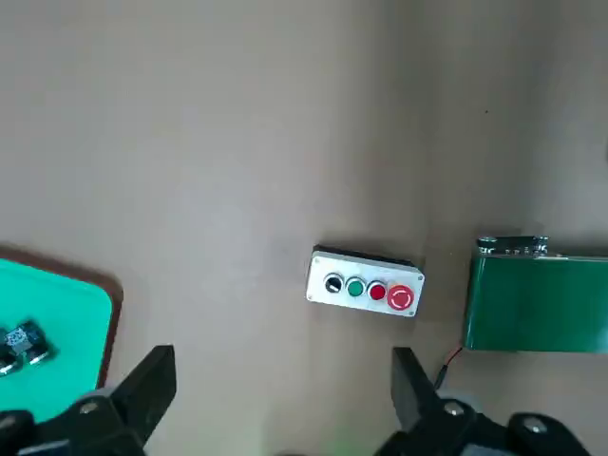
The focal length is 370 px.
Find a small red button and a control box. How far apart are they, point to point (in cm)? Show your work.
Small red button: at (400, 294), depth ≈ 54.5 cm
Control box: at (345, 277), depth ≈ 55.3 cm
Difference in the image plane ≈ 8.4 cm
Depth difference = 55.3 - 54.5 = 0.8 cm
Straight-line distance = √(difference in the image plane² + depth difference²) = √(8.4² + 0.8²) = 8.4 cm
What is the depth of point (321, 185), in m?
0.588
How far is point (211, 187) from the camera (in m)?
0.589
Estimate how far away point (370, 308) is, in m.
0.556
